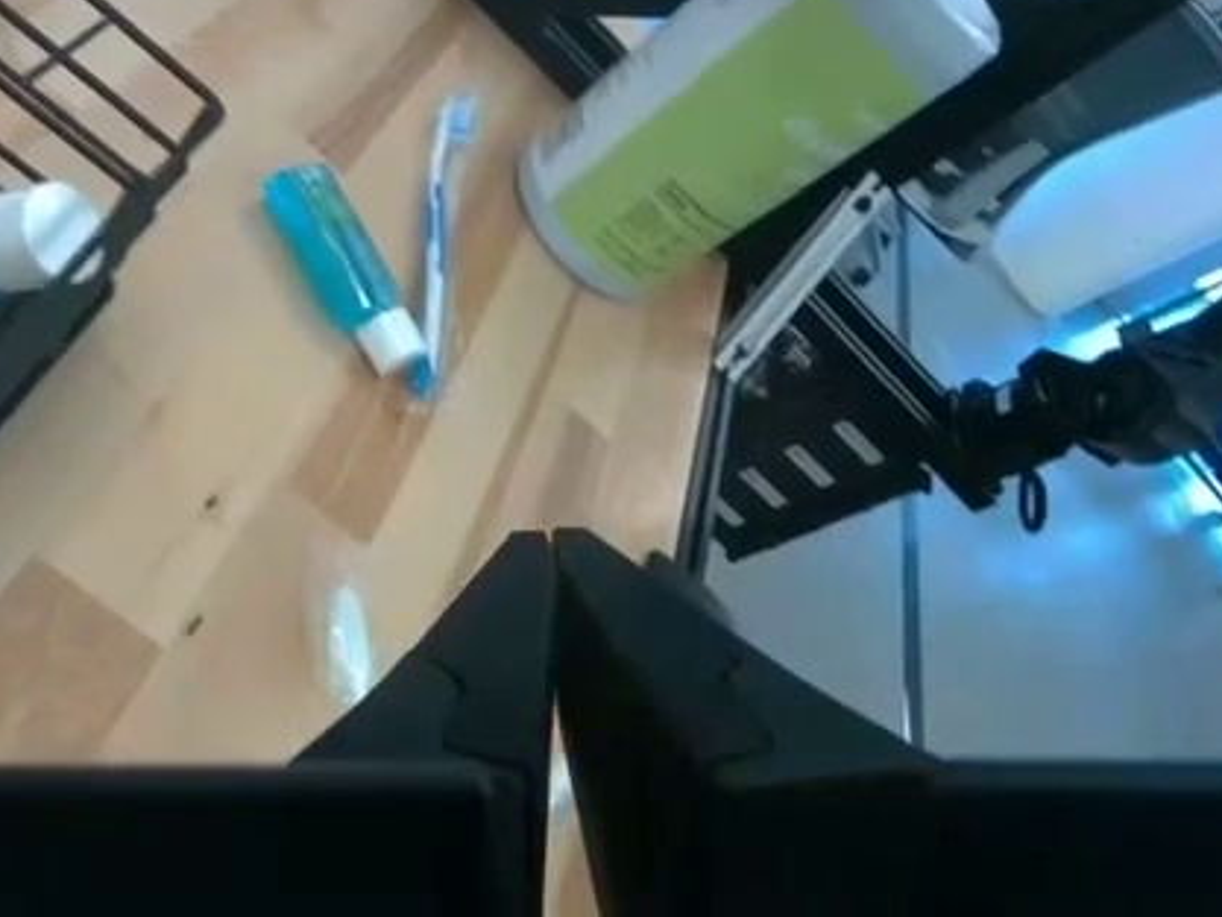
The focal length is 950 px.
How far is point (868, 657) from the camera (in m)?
2.135
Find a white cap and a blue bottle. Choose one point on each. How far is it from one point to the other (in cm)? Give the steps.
White cap: pixel (33, 227), depth ≈ 20.5 cm
Blue bottle: pixel (312, 215), depth ≈ 37.5 cm
Offset in the image plane ≈ 4.8 cm
Depth offset = 37.5 − 20.5 = 17.0 cm
Straight-line distance = √(offset in the image plane² + depth offset²) = √(4.8² + 17.0²) = 17.7 cm
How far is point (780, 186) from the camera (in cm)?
45.3
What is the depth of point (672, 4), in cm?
54.9
